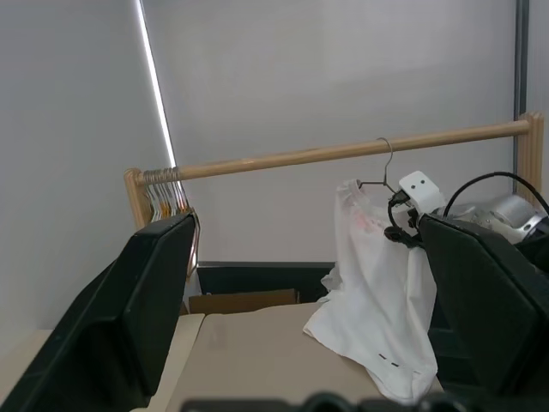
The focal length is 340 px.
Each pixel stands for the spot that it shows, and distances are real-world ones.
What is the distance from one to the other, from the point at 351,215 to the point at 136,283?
0.588 m

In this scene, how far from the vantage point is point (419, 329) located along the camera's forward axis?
20.26 inches

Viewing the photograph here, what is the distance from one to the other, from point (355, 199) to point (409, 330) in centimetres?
23.9

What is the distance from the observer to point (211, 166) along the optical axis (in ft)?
2.627

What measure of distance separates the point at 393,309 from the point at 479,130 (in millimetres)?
392

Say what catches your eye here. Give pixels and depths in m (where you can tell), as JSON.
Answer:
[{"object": "wooden rail", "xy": [326, 155], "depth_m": 0.763}, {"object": "shorts", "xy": [377, 301], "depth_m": 0.601}, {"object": "wire hanger", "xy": [384, 181]}]

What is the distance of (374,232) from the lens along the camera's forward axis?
23.74 inches

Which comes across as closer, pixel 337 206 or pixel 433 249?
pixel 433 249

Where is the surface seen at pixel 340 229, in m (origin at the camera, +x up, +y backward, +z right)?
(-0.043, -0.639, 0.125)

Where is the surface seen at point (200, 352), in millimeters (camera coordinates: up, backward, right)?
(-273, -626, -140)

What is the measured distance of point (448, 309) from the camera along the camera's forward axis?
0.096m

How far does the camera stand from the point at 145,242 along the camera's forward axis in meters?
0.076

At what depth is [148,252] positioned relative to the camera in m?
0.072

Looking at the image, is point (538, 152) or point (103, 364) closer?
point (103, 364)

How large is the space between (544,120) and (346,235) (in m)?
0.411

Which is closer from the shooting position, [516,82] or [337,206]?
[337,206]

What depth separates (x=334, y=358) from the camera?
0.554 meters

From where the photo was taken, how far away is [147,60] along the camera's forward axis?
1439 millimetres
